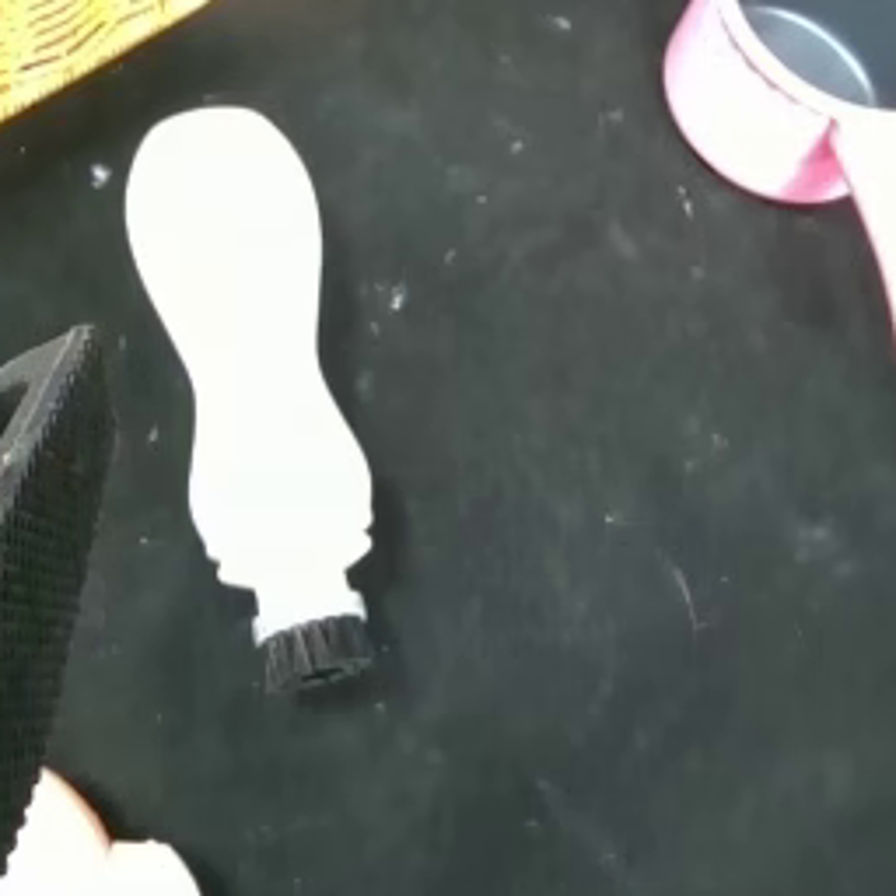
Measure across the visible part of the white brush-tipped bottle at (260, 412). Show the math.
Real size ≈ 14.7 cm
Edges: (200, 110), (314, 680)
Apparent size = √((314 - 200)² + (680 - 110)²) = 581 px
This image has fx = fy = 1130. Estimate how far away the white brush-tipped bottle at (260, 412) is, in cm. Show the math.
Depth = focal length · real size / apparent size = 1130 · 14.7 / 581 = 28.6 cm
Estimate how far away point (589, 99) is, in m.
0.363
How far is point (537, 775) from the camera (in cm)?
27.9
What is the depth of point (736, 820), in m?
0.283
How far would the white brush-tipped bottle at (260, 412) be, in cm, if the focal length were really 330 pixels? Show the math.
Depth = focal length · real size / apparent size = 330 · 14.7 / 581 = 8.3 cm
